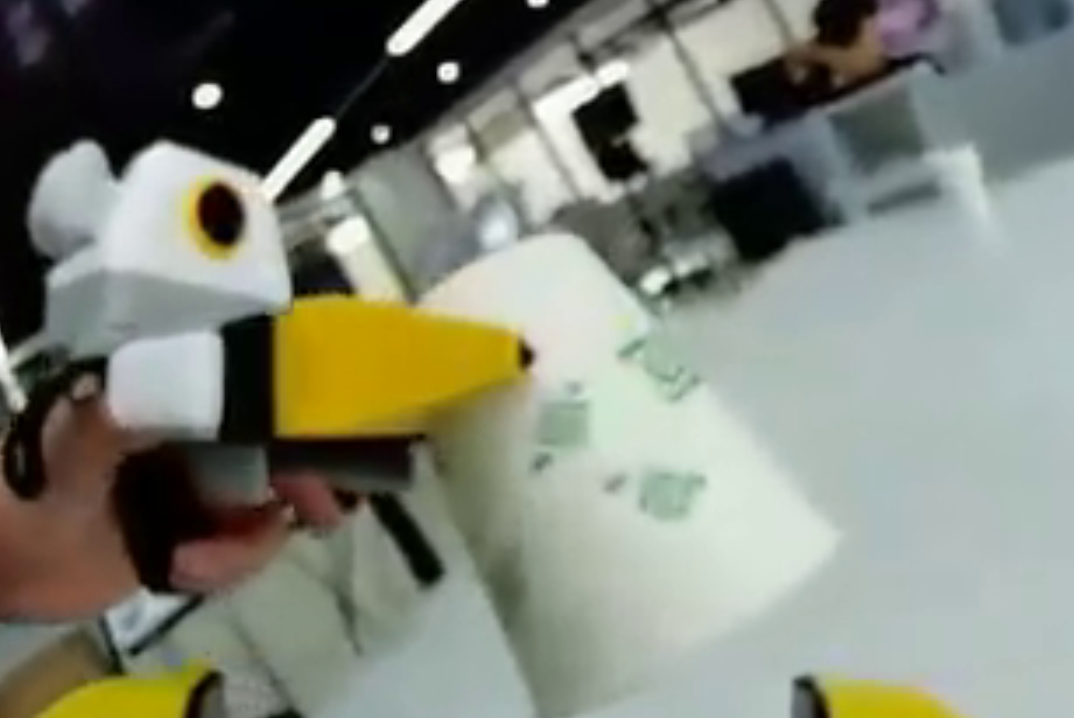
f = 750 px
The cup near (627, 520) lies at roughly 121 mm from the camera.
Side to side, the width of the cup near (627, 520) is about 55 mm.
